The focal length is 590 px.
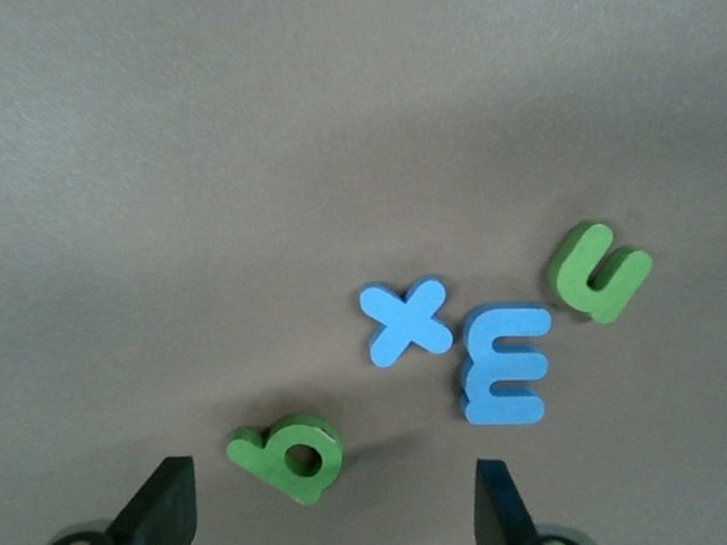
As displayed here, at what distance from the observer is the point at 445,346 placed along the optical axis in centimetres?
17.1

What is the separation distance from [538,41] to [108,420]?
0.167 m

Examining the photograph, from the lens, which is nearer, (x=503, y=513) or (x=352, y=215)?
(x=503, y=513)

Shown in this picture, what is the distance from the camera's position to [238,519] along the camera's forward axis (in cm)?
18.9

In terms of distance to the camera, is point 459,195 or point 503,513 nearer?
point 503,513

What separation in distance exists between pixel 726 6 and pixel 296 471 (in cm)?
18.0

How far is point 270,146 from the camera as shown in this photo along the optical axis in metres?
0.164

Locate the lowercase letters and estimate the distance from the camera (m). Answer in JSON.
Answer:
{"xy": [497, 363], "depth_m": 0.172}

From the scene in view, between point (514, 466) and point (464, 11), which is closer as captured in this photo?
point (464, 11)

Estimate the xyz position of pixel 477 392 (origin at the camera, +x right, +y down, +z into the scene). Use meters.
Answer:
(0.034, 0.035, 0.174)

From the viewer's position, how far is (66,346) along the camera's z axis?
175mm

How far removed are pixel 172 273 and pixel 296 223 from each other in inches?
1.52

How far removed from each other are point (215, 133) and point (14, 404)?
103mm

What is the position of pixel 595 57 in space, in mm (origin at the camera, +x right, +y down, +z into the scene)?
(63, -59, 161)

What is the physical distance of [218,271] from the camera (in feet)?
0.561

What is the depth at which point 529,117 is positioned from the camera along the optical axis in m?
0.164

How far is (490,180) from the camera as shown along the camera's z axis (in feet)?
0.549

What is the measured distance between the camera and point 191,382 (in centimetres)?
17.8
